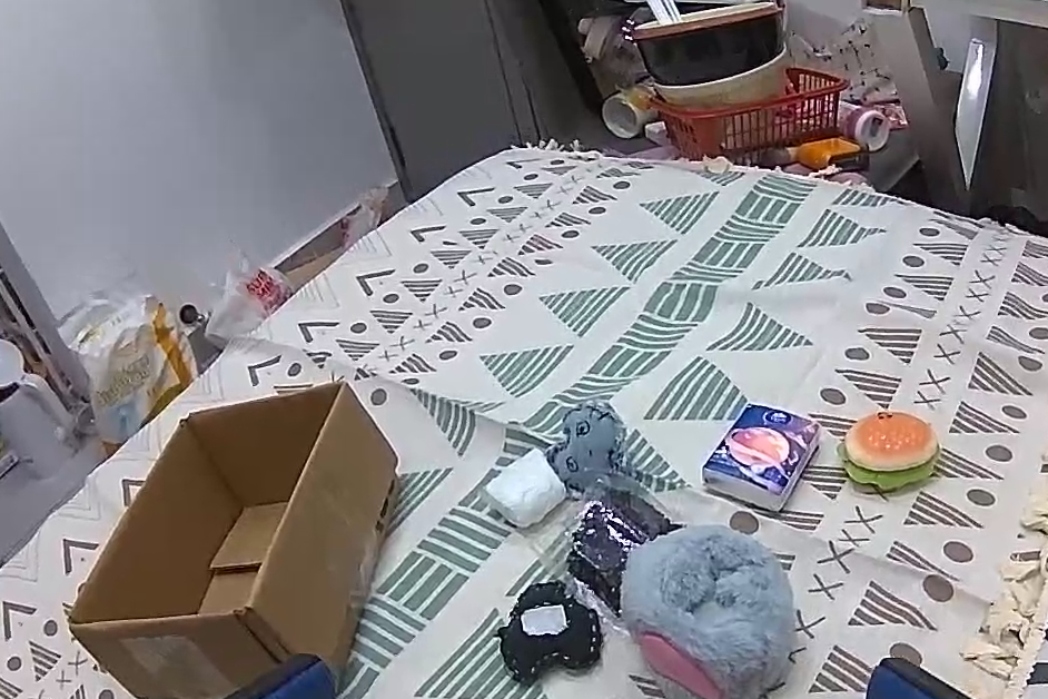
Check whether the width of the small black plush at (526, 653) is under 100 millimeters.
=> yes
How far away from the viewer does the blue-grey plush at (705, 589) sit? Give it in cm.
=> 39.4 centimeters
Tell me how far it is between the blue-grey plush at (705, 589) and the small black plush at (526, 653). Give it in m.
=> 0.105 meters
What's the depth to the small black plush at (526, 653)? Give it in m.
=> 0.432 meters
